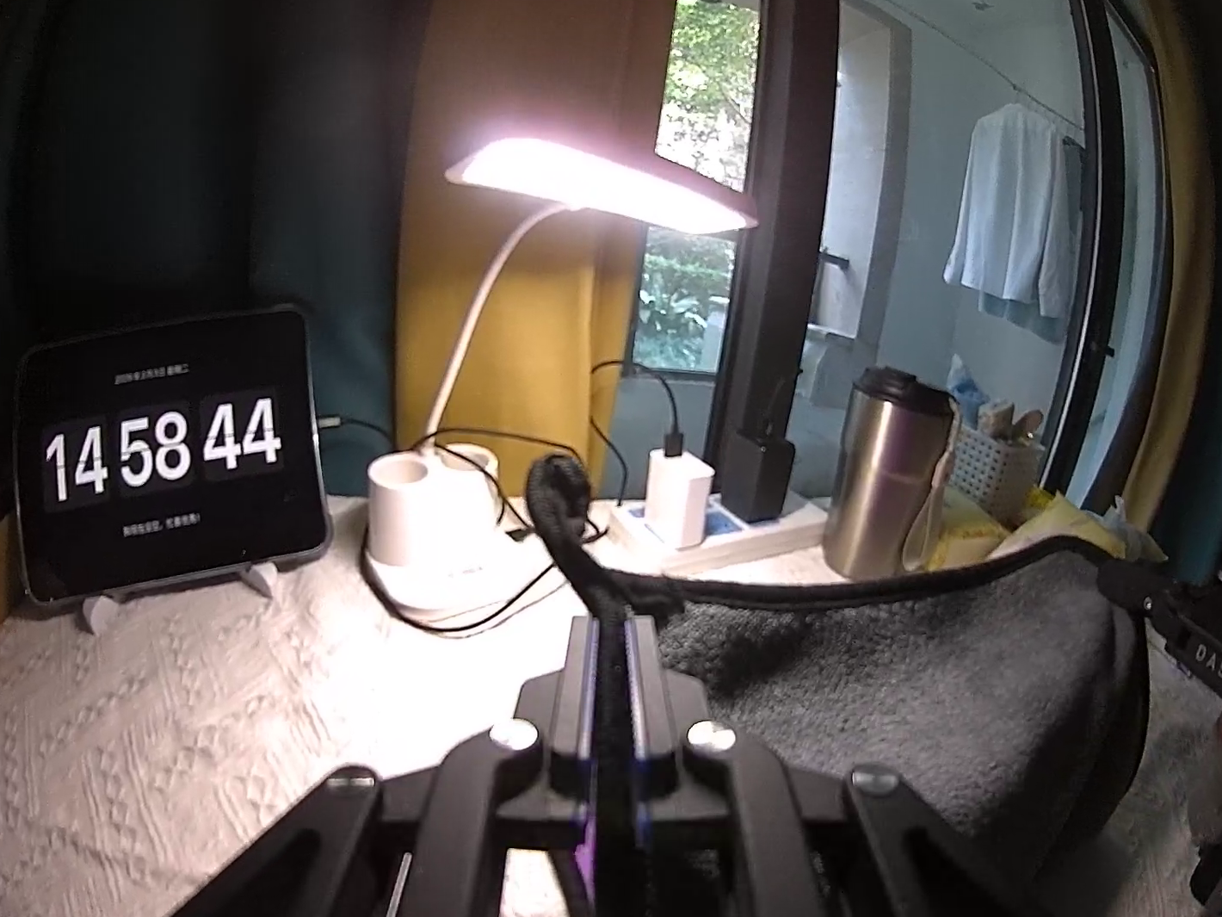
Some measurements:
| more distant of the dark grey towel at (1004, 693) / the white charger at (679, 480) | white charger |
